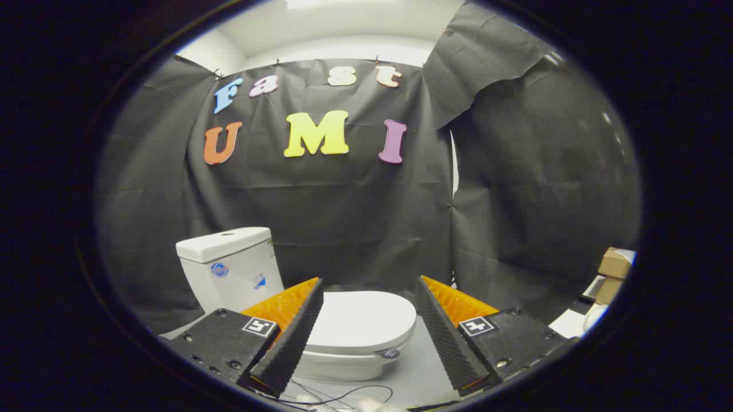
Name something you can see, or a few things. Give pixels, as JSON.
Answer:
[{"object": "grey floor", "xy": [421, 366]}, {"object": "white lid", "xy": [363, 320]}]

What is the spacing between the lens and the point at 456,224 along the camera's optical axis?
95.8 cm

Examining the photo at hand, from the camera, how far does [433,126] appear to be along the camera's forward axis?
99.4 centimetres

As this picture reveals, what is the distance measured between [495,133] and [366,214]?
34.29 inches

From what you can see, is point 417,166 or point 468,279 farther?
point 417,166

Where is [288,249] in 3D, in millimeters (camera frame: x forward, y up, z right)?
(1082, -302, -539)

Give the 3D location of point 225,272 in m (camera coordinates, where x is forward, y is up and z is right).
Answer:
(0.317, -0.180, -0.359)

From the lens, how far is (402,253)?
117.6 centimetres

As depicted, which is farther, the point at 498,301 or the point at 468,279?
the point at 468,279

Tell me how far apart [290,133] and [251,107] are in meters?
0.439

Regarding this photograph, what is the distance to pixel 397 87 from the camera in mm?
1002

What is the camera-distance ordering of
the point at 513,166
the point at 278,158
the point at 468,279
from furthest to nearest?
1. the point at 278,158
2. the point at 468,279
3. the point at 513,166

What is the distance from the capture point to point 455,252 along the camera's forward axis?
980 mm

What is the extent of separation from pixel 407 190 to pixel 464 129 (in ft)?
1.797

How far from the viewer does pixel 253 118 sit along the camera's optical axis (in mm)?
887

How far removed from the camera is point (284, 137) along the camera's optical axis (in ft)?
3.123

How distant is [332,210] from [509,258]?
97.4 centimetres

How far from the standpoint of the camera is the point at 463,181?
0.923 m
